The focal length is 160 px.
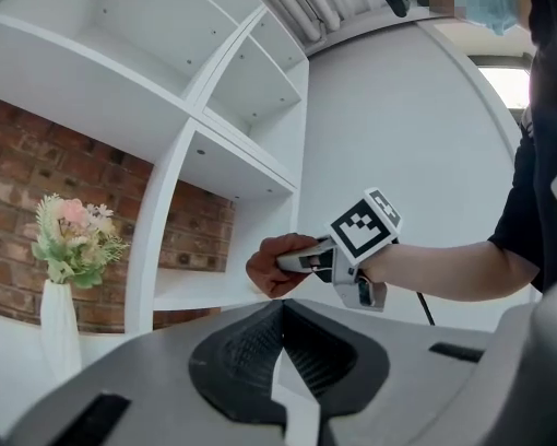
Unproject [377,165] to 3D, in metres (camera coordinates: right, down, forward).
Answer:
(0.427, -0.247, 0.631)

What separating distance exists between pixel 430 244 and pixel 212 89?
745 millimetres

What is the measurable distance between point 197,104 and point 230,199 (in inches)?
12.76

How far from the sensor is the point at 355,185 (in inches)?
26.48

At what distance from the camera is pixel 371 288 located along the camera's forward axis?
0.211 m

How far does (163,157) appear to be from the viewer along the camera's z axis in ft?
0.814

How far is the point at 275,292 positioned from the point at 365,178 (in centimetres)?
62.0

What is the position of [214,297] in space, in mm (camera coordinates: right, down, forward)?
(-96, 113, 228)

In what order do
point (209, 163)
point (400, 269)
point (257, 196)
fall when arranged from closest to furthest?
point (400, 269) < point (209, 163) < point (257, 196)

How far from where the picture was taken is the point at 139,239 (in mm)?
225

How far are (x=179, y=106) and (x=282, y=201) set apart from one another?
296 millimetres

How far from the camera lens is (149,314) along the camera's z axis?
0.152 m

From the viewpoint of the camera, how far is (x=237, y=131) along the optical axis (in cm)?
26.2

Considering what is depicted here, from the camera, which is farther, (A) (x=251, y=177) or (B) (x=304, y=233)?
(B) (x=304, y=233)

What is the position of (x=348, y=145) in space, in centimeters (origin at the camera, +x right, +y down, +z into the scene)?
(34.6, -37.8, 73.1)

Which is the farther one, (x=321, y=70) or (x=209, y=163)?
(x=321, y=70)

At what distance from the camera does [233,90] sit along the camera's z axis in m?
0.449

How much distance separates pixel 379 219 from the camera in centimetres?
16.8

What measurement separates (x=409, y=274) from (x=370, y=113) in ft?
2.876

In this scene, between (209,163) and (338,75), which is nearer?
(209,163)

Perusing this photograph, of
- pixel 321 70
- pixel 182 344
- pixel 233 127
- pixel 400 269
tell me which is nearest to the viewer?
pixel 182 344

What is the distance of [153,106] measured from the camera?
0.571 ft

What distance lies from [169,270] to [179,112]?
0.347 meters
